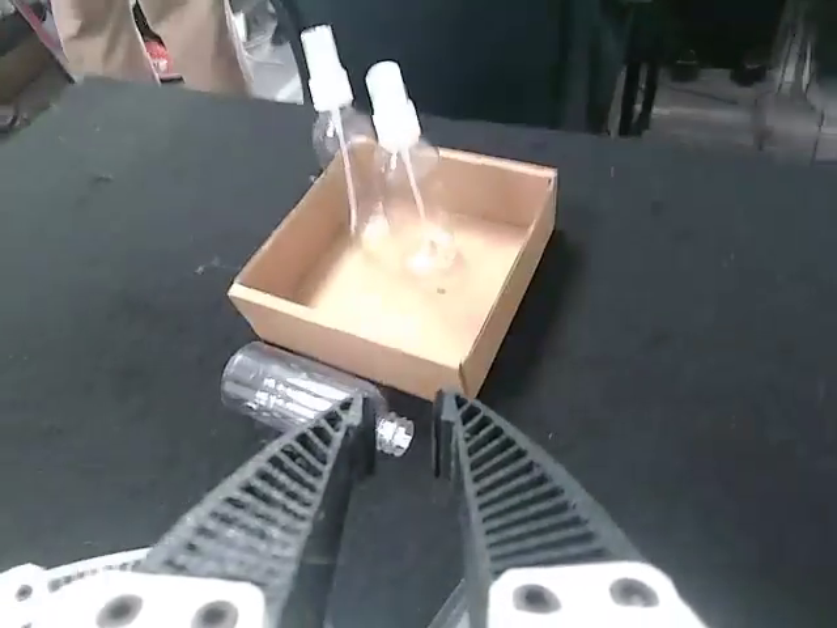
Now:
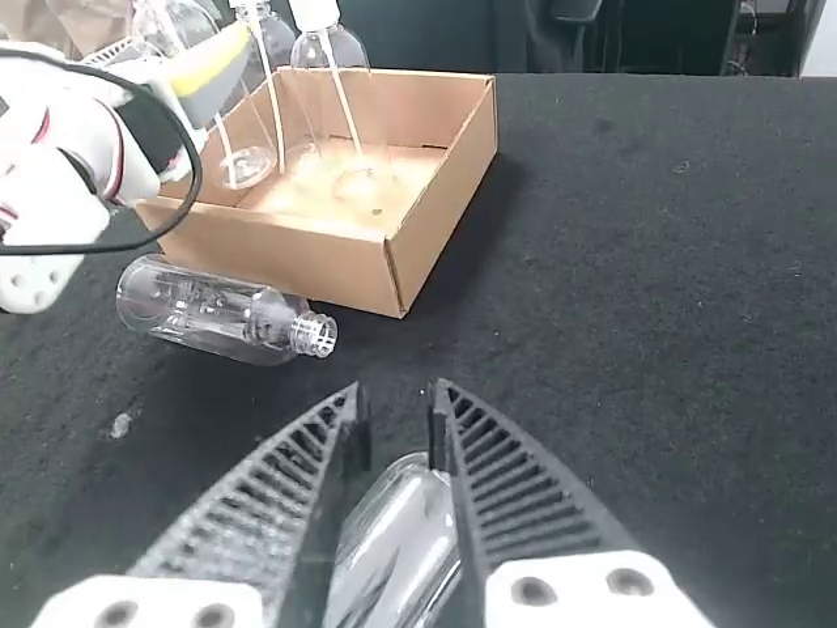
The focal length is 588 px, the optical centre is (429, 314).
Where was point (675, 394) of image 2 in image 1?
[707, 508]
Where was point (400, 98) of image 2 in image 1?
[465, 178]
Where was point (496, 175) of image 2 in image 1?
[552, 257]
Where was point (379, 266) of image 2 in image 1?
[452, 379]
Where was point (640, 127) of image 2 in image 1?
[689, 211]
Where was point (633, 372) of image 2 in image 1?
[672, 483]
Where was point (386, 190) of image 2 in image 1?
[451, 269]
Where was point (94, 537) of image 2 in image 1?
hidden
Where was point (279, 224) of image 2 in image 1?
[367, 334]
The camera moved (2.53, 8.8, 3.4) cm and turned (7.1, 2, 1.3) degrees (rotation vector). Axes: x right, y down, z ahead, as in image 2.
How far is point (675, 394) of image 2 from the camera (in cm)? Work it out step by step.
Match in image 1: (707, 508)
Lens distortion: small
Without the rotation = (707, 508) rotated by (-7.1, -2, -1.3) degrees = (701, 582)
Disparity in y = 582 − 394 = 188 px
Pixels from centre = 582 − 314 = 268 px
Depth = (focal length × move down − pixels from centre × move ahead) / disparity = (588 × 8.8 − 268 × 3.4) / 188 = (5174.4 − 911.2) / 188 = 4263.2 / 188 = 22.7 cm
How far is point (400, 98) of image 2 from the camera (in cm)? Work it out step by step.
Match in image 1: (465, 178)
Lens distortion: small
Without the rotation = (465, 178) rotated by (-7.1, -2, -1.3) degrees = (442, 253)
Disparity in y = 253 − 98 = 155 px
Pixels from centre = 253 − 314 = -61 px
Depth = (focal length × move down − pixels from centre × move ahead) / disparity = (588 × 8.8 − (-61) × 3.4) / 155 = (5174.4 − (-207.4)) / 155 = 5381.8 / 155 = 34.7 cm
